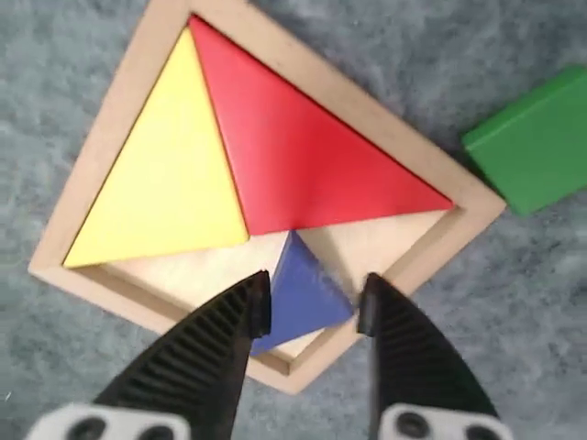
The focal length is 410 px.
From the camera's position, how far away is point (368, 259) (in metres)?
0.157

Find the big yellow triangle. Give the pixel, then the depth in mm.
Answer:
(166, 183), 132 mm

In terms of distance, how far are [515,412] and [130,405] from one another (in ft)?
0.636

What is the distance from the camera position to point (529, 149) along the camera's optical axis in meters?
0.126

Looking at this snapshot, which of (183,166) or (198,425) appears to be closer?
(198,425)

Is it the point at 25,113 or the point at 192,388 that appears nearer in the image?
the point at 192,388

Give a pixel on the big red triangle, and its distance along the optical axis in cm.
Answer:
[293,156], 12.7 cm

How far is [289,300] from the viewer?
5.97 inches

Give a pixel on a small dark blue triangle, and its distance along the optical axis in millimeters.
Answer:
(307, 293), 150 millimeters

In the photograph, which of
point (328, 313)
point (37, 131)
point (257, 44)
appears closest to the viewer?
point (257, 44)

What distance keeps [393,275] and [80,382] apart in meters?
0.155

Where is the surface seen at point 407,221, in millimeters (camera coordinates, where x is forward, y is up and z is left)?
(148, 0, -38)

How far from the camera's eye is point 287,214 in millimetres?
137

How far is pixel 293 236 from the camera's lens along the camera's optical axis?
14.1 cm

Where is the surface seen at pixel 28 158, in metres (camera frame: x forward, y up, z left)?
(0.138, 0.021, 0.091)

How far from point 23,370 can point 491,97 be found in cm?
22.5

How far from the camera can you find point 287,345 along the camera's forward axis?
178mm

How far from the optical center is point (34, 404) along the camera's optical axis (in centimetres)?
20.3

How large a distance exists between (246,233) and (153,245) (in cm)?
3.3

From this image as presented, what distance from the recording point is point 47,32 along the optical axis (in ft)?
0.388
